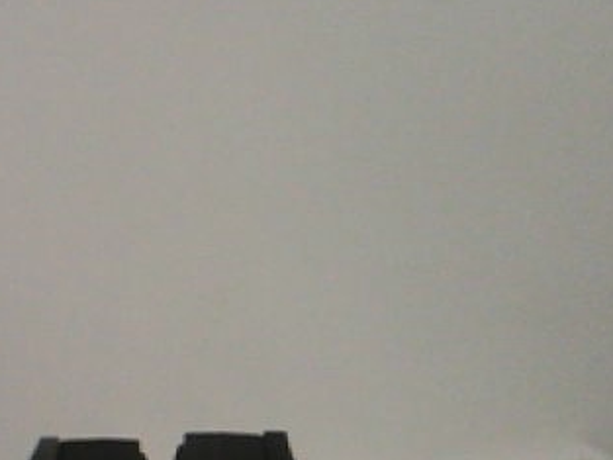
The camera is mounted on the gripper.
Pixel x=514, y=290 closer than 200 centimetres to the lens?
yes

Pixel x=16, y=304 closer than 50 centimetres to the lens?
no

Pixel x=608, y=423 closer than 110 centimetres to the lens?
yes

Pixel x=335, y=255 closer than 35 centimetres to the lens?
no

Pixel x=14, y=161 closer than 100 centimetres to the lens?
yes

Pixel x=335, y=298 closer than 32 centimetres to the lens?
no

